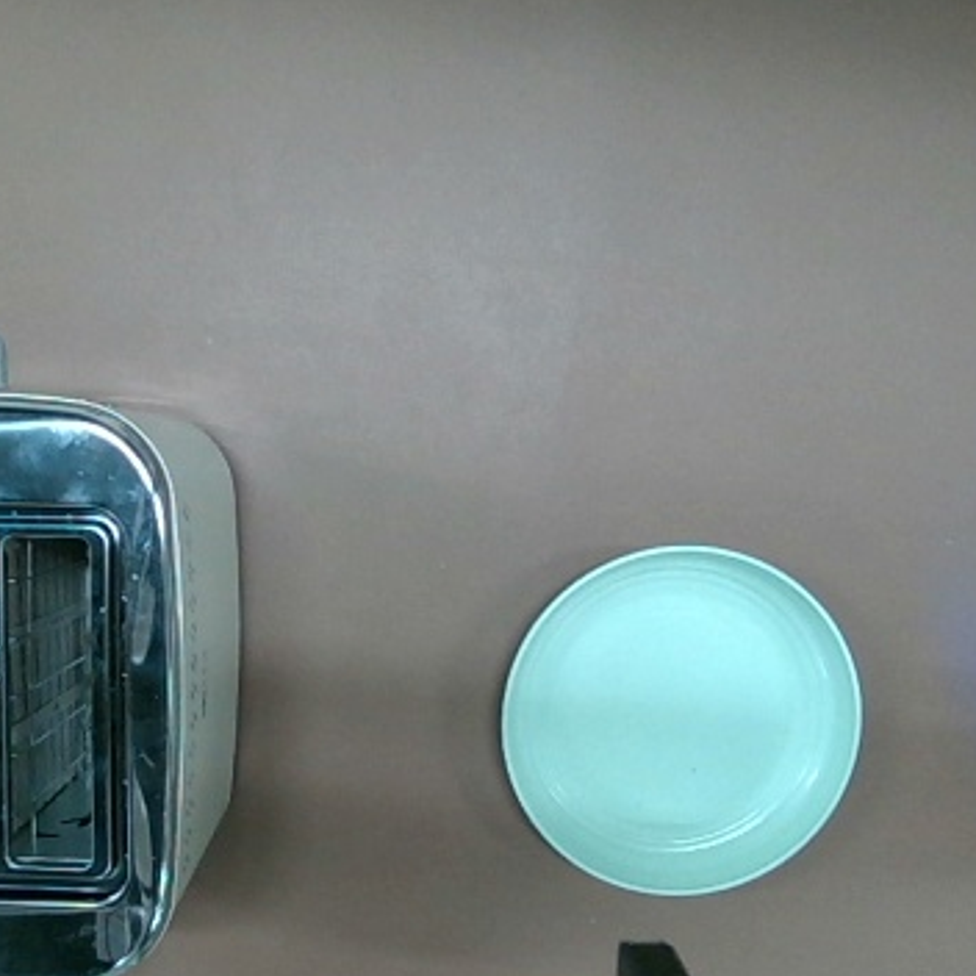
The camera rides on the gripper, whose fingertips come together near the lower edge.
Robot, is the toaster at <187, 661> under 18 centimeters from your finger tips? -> No
